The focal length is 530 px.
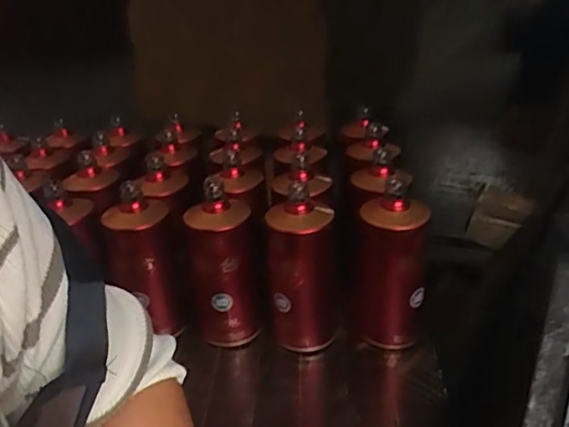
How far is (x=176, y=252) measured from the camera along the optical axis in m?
0.672

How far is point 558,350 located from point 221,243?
1.187ft

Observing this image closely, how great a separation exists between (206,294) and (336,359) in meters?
0.182

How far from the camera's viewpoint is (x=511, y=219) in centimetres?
88.9

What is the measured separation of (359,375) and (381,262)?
138 mm

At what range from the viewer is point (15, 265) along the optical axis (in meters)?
0.224

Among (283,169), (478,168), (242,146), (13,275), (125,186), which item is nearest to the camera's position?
(13,275)

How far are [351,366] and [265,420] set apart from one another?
0.433 ft

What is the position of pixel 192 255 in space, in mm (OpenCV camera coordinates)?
(-111, 51, 647)

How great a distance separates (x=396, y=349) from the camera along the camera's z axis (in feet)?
2.150

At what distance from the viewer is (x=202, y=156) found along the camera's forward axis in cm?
94.6

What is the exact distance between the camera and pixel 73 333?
0.893 feet

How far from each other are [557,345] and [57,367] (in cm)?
39.2

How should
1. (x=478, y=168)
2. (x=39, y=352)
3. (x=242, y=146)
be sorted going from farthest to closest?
1. (x=478, y=168)
2. (x=242, y=146)
3. (x=39, y=352)

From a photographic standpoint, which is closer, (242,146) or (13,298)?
(13,298)

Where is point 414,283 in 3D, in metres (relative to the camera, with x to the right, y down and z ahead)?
(0.151, 0.081, 0.618)

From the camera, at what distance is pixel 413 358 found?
0.648 meters

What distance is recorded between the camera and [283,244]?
60.7 centimetres

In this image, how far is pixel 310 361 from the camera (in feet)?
2.195

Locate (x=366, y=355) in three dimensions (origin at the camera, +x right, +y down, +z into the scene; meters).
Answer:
(0.101, 0.174, 0.652)

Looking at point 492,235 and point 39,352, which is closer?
point 39,352

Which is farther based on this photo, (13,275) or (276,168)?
(276,168)

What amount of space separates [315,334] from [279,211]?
0.587 feet
